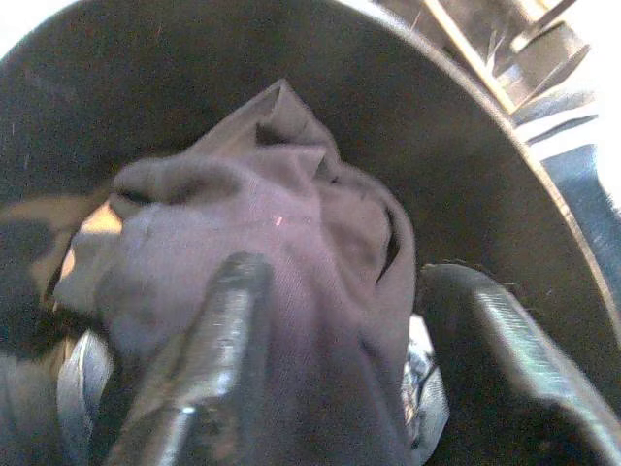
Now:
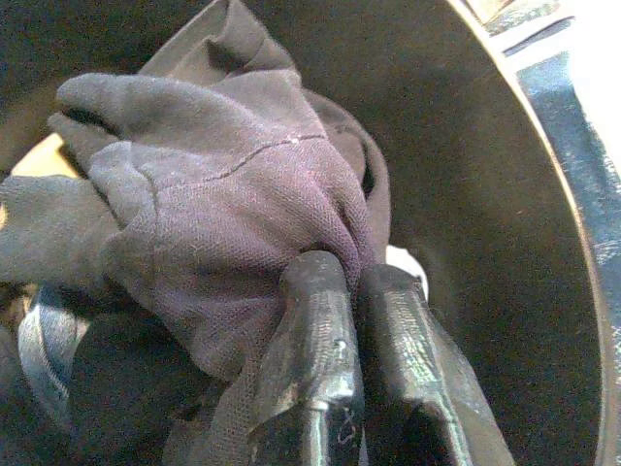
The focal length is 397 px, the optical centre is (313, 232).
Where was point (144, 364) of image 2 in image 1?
hidden
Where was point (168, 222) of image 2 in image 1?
moved
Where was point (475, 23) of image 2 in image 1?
[505, 116]
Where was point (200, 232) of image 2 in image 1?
moved
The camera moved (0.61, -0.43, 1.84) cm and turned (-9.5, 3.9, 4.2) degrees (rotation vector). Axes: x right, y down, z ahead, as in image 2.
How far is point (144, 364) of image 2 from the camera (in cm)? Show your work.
Same point in image 1: hidden, so can't triangulate
Depth by eye: about 12.4 cm
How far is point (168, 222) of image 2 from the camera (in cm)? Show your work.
Same point in image 1: it moved, so can't triangulate
Depth by eye: about 10.0 cm
